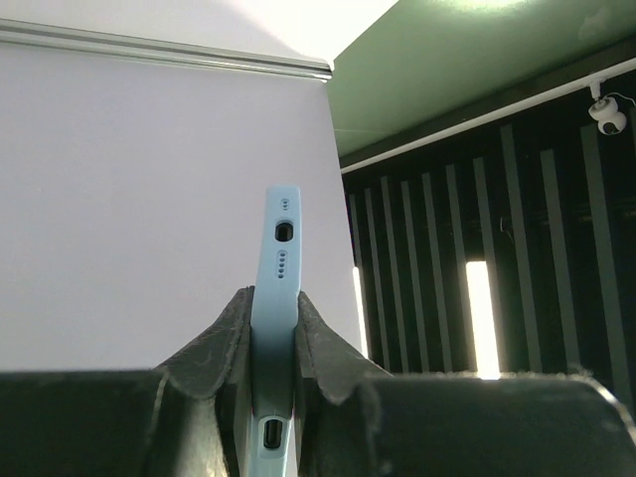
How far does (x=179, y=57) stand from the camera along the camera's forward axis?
0.790 metres

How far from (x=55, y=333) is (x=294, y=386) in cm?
69.3

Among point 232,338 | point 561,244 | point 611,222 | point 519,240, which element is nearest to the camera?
point 232,338

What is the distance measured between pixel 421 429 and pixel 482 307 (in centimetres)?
217.0

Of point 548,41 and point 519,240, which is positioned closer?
point 548,41

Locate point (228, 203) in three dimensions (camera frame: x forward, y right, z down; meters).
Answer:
(0.829, -0.178, -0.069)

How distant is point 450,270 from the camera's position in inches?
89.43

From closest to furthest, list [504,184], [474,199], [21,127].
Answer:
[21,127], [504,184], [474,199]

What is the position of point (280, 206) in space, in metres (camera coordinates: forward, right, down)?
(0.146, -0.013, -0.011)

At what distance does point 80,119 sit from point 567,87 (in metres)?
1.585

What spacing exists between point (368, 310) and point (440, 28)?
6.069 feet

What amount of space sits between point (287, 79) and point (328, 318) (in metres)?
0.530

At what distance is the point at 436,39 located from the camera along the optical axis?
1340mm

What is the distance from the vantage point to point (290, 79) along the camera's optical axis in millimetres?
943

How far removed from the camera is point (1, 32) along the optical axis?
626mm

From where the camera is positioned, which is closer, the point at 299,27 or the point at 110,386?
the point at 110,386

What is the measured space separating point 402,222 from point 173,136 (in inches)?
72.88

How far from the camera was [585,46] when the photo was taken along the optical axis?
146.8 cm

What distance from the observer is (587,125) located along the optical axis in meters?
1.633

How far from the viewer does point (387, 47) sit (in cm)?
135.3

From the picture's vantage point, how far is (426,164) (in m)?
2.283

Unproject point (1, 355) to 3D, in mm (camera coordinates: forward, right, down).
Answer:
(604, -483, 178)

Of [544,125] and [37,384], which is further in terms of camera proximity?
[544,125]
